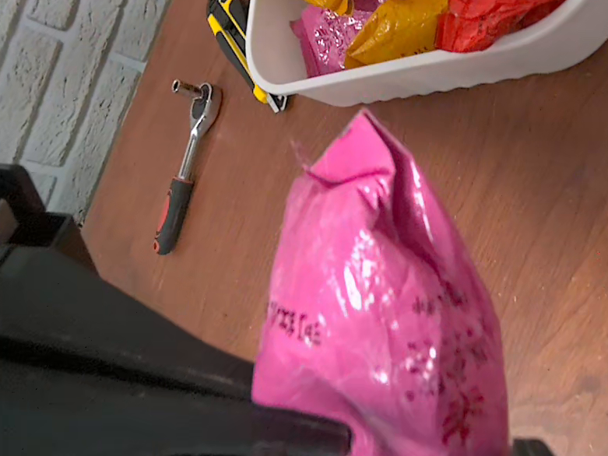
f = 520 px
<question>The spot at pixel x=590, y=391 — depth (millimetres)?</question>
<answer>The camera is 229 millimetres from the spot at pixel x=590, y=391.</answer>
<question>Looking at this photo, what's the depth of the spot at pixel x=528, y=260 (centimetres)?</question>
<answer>It's roughly 25.9 centimetres from the lens.</answer>
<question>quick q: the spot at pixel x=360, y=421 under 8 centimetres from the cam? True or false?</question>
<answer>False</answer>
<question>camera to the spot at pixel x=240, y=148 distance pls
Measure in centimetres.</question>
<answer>It's 46.3 centimetres away.</answer>
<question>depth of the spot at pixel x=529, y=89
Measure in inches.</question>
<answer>I'd estimate 10.6 inches.</answer>
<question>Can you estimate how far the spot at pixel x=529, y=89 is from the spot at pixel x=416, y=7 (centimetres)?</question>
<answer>Straight line: 7.6 centimetres.</answer>
